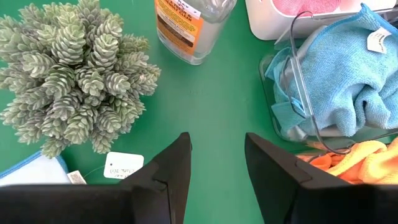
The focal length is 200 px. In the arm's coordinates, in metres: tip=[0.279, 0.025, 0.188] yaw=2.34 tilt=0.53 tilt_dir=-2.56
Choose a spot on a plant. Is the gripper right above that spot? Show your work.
Plant: pixel (75, 74)
Where the gripper would land: (190, 144)
Gap right in the image ≈ -0.108 m
Gap up in the image ≈ 0.057 m
Image right, in the arm's axes = (cos(yaw), sin(yaw)) = (cos(2.34), sin(2.34)) = (-0.696, 0.718)
Image up, in the arm's axes = (-sin(yaw), cos(yaw)) = (-0.718, -0.696)
Move = gap right × image right + gap up × image up = -0.108 × (-0.696, 0.718) + 0.057 × (-0.718, -0.696) = (0.034, -0.117) m
Goal = tip + move = (0.279, 0.025) + (0.034, -0.117) = (0.313, -0.092) m
Length of the move = √(0.034² + (-0.117)²) = 0.122 m
Lined up (within 0.02 m)? 0.122 ≥ 0.02, so no
